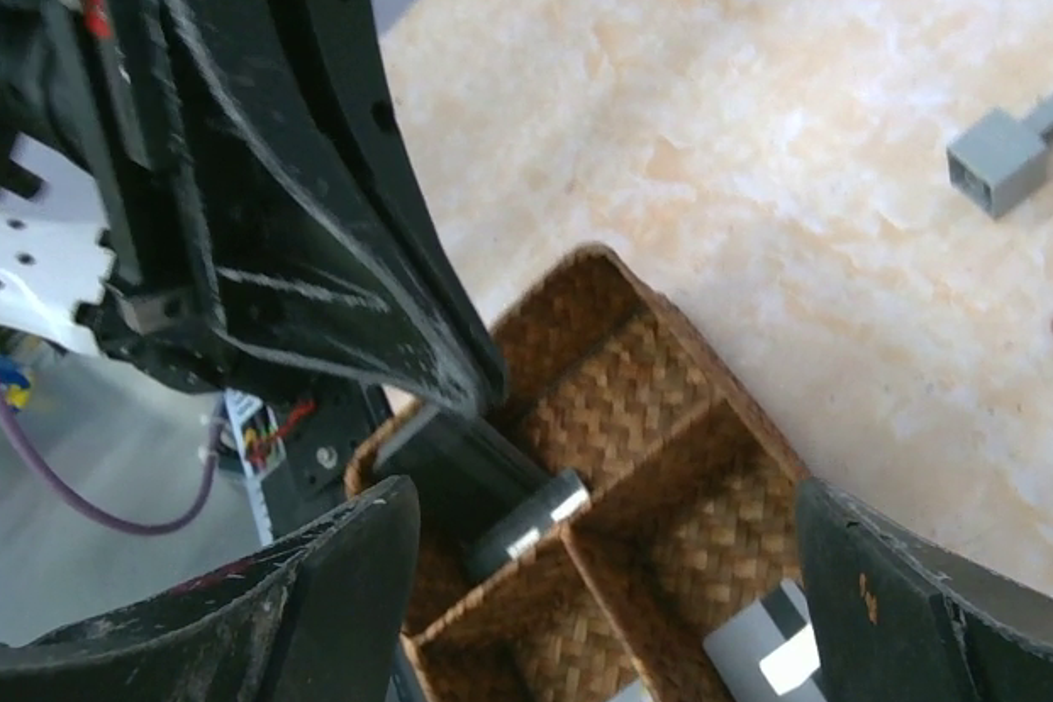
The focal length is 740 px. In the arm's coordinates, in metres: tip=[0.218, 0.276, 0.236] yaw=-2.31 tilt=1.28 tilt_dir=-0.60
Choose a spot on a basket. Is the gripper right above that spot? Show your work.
Basket: at (628, 409)
Where the gripper would land: (821, 599)
Offset right in the image ≈ -0.096 m
Offset up in the image ≈ 0.107 m
Image right, in the arm's axes = (cos(yaw), sin(yaw)) = (cos(-2.31), sin(-2.31)) = (-0.674, -0.739)
Image up, in the arm's axes = (-sin(yaw), cos(yaw)) = (0.739, -0.674)
Move = offset right × image right + offset up × image up = -0.096 × (-0.674, -0.739) + 0.107 × (0.739, -0.674) = (0.144, -0.001) m
Goal = tip + move = (0.218, 0.276) + (0.144, -0.001) = (0.362, 0.275) m
Distance to move = √(0.144² + (-0.001)²) = 0.144 m
Lined up (within 0.02 m)? 0.144 ≥ 0.02, so no
